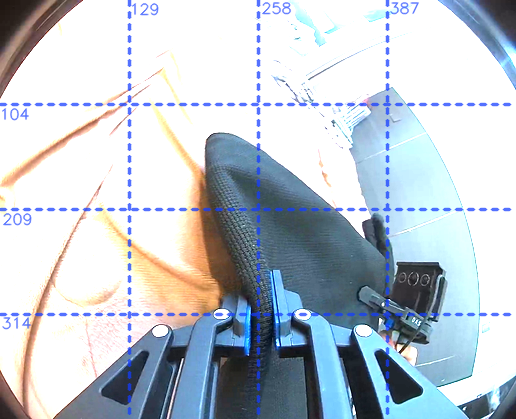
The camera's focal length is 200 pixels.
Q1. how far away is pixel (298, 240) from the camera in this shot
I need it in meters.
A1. 0.164

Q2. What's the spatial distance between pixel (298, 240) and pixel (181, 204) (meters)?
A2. 0.098

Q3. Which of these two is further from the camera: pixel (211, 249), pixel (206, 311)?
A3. pixel (211, 249)

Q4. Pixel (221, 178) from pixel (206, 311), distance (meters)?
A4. 0.091

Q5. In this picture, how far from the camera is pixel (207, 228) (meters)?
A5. 0.152

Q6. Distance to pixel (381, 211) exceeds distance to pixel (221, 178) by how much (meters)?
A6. 1.197

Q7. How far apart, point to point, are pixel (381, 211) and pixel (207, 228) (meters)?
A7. 1.519

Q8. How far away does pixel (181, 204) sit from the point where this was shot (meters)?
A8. 0.140

